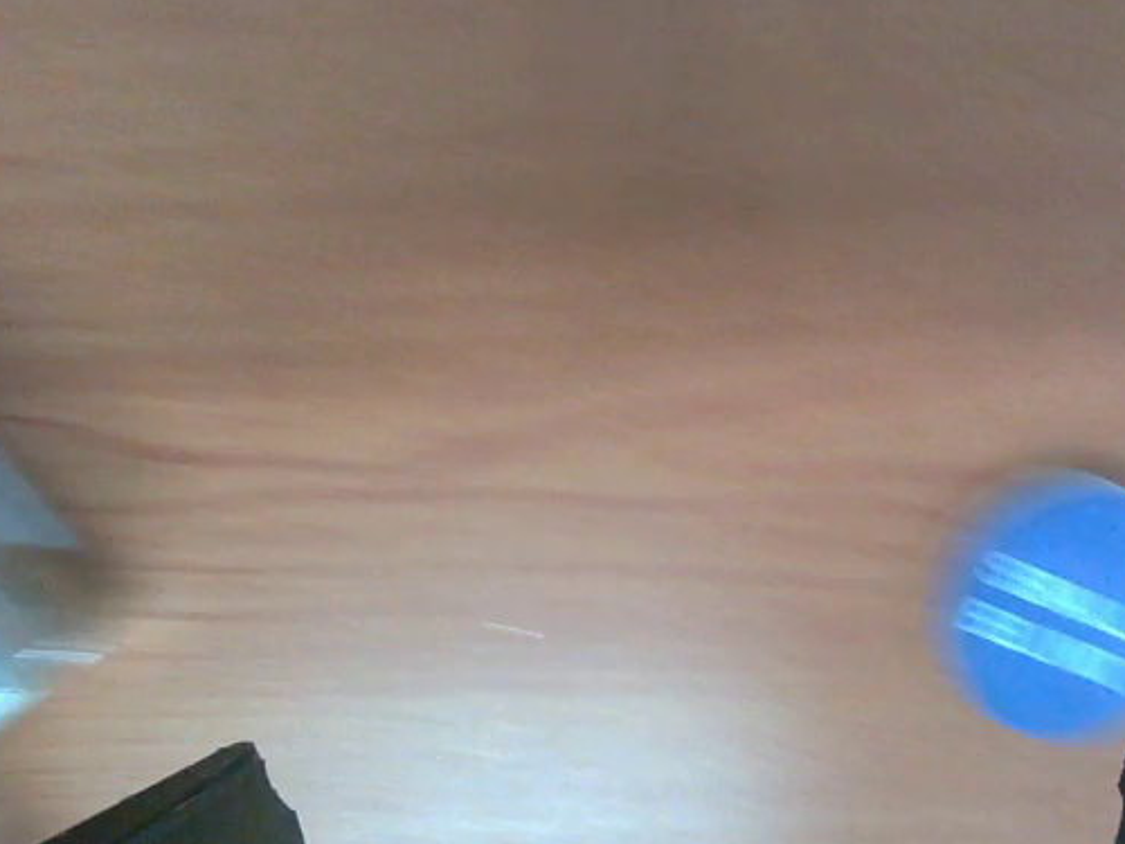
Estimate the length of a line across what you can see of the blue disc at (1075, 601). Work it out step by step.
True span: about 4.8 cm
Edges: (1021, 729), (1124, 489)
Span in the image = sqrt((1124 - 1021)^2 + (729 - 489)^2) = 261 px
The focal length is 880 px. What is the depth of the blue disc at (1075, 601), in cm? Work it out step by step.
Depth = focal length * true span / span in the image = 880 * 4.8 / 261 = 16.2 cm
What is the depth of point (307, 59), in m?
0.138
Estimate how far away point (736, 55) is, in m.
0.143
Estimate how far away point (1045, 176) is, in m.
0.151
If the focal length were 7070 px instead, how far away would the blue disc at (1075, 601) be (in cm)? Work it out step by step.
Depth = focal length * true span / span in the image = 7070 * 4.8 / 261 = 130.0 cm
